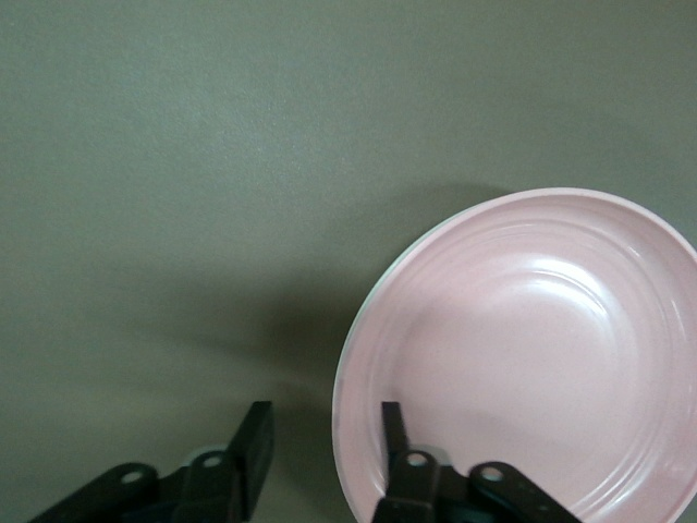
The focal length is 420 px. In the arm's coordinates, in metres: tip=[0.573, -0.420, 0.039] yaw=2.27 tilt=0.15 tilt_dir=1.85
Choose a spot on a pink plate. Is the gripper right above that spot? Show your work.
Pink plate: pixel (528, 332)
Spot straight below the gripper: (318, 381)
Offset right in the picture ≈ 0.103 m
Offset up in the picture ≈ 0.022 m
Picture right, in the arm's axes = (cos(yaw), sin(yaw)) = (cos(2.27), sin(2.27)) = (-0.644, 0.765)
Picture up, in the arm's axes = (-sin(yaw), cos(yaw)) = (-0.765, -0.644)
Move = offset right * picture right + offset up * picture up = 0.103 * (-0.644, 0.765) + 0.022 * (-0.765, -0.644) = (-0.083, 0.065) m
Goal = tip + move = (0.573, -0.420) + (-0.083, 0.065) = (0.490, -0.355) m
Distance to move = sqrt((-0.083)^2 + 0.065^2) = 0.105 m
Lined up (within 0.02 m)? 0.105 >= 0.02, so no
